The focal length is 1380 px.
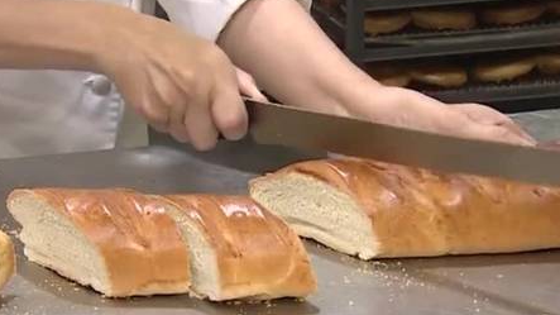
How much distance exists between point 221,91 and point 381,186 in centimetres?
22

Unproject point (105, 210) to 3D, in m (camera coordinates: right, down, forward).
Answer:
(-0.18, 0.06, 1.43)

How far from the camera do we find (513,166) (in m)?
1.43

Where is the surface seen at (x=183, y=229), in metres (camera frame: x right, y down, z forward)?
(-0.10, 0.08, 1.45)

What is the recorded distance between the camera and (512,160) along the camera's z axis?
143cm

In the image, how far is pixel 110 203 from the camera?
1448mm

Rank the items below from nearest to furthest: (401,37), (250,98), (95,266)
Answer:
(95,266), (250,98), (401,37)

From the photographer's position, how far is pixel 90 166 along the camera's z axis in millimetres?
1750

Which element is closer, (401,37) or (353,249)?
(353,249)

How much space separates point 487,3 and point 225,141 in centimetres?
130

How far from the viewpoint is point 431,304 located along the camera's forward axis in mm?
1424

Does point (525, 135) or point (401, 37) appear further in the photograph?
point (401, 37)

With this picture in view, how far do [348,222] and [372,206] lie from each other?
1.9 inches

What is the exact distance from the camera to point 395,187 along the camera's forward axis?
60.5 inches

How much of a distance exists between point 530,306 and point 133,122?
2.64 feet

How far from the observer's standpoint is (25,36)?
65.0 inches

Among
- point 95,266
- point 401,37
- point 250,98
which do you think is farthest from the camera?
point 401,37

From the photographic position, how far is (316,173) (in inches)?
61.8

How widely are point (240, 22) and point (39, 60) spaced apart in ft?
0.98

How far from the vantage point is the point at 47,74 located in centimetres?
187

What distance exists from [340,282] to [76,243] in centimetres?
28

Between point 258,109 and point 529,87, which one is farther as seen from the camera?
point 529,87

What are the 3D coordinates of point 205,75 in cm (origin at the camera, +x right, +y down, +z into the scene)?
(-9, -10, 161)
